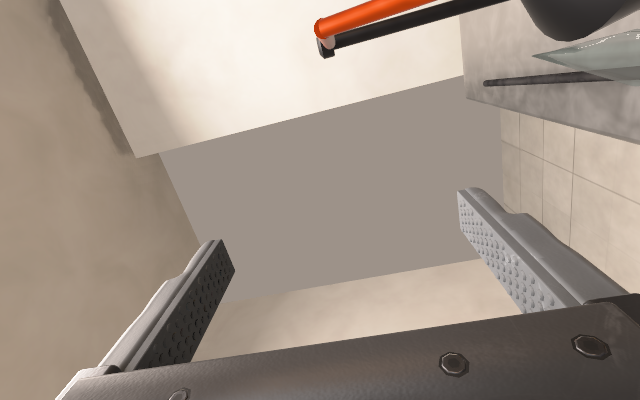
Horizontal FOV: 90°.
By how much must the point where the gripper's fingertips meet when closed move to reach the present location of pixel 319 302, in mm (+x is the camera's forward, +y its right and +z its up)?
(2160, -12, -728)

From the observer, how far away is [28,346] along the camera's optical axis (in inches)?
50.64

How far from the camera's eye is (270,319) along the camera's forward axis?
7.471 ft

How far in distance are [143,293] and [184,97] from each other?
1.206 meters

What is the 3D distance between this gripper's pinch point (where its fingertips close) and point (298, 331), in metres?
2.133

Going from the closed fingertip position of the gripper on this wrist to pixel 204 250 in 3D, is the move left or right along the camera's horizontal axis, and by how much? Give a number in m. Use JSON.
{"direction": "left", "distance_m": 0.061}

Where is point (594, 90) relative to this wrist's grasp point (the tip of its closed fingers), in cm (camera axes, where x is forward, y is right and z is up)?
(31.2, 39.1, 17.5)

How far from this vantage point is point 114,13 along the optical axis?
1.681 m

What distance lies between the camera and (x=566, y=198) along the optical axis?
198.9 centimetres

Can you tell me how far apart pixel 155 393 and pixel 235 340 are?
2.365 m

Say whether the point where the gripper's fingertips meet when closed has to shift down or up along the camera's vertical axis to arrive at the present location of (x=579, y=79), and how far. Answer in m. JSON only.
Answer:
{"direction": "up", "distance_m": 0.194}

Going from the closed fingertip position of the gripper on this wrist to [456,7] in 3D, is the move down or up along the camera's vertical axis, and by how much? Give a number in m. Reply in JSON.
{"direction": "up", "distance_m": 0.328}

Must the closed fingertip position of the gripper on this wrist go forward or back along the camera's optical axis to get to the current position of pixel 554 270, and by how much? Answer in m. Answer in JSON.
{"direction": "back", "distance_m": 0.069}

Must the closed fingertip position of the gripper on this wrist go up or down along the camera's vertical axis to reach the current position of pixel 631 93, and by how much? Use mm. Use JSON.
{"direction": "up", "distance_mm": 151}

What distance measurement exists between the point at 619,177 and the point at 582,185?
0.280 metres

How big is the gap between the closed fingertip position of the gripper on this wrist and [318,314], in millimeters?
2191

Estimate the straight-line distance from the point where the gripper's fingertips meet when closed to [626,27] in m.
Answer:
0.496

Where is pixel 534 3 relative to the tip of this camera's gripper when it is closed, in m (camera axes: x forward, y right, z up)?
(0.042, 0.122, 0.135)

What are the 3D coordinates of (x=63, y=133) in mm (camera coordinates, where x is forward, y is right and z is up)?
(1643, -1323, 343)

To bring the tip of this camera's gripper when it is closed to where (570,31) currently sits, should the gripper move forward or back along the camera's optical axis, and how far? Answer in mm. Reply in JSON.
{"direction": "forward", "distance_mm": 39}
